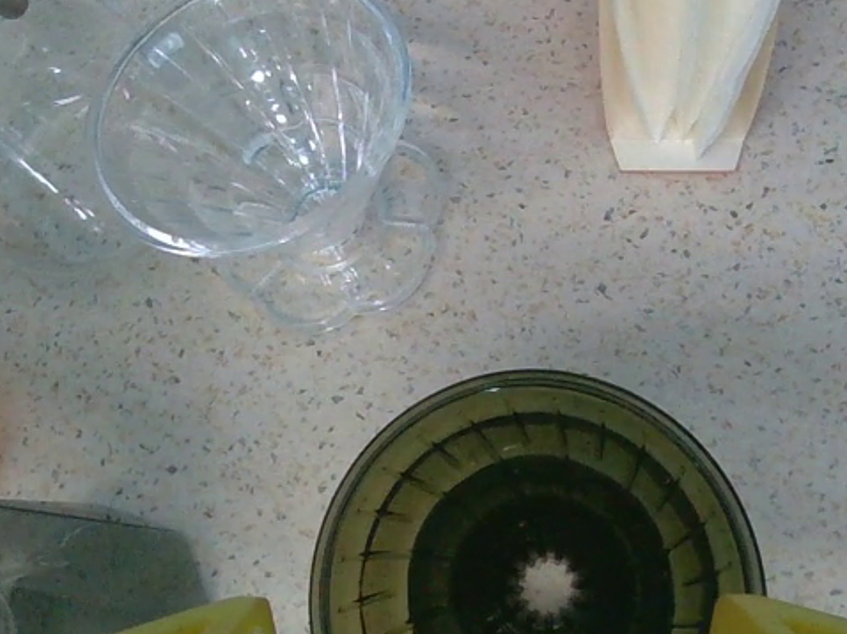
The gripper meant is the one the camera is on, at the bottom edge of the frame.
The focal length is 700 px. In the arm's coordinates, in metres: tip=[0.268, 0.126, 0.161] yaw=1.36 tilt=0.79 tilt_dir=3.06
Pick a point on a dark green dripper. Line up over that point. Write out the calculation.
Dark green dripper: pixel (534, 456)
Where the gripper would land: (548, 616)
Gap right in the image ≈ 0.000 m
Gap up in the image ≈ 0.043 m
Image right, in the arm's axes = (cos(yaw), sin(yaw)) = (cos(1.36), sin(1.36)) = (0.209, 0.978)
Image up, in the arm's axes = (-sin(yaw), cos(yaw)) = (-0.978, 0.209)
Move = gap right × image right + gap up × image up = 0.000 × (0.209, 0.978) + 0.043 × (-0.978, 0.209) = (-0.042, 0.009) m
New position = tip + move = (0.268, 0.126) + (-0.042, 0.009) = (0.226, 0.135) m
Length of the move = √((-0.042)² + 0.009²) = 0.043 m
Lined up before the move (within 0.02 m)? 0.043 ≥ 0.02, so no
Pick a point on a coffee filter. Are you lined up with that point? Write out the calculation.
Coffee filter: pixel (691, 39)
Where the gripper would land: (548, 616)
Gap right in the image ≈ 0.058 m
Gap up in the image ≈ 0.183 m
Image right, in the arm's axes = (cos(yaw), sin(yaw)) = (cos(1.36), sin(1.36)) = (0.209, 0.978)
Image up, in the arm's axes = (-sin(yaw), cos(yaw)) = (-0.978, 0.209)
Move = gap right × image right + gap up × image up = 0.058 × (0.209, 0.978) + 0.183 × (-0.978, 0.209) = (-0.167, 0.095) m
New position = tip + move = (0.268, 0.126) + (-0.167, 0.095) = (0.101, 0.221) m
Length of the move = √((-0.167)² + 0.095²) = 0.192 m
Lined up (within 0.02 m)? 0.192 ≥ 0.02, so no
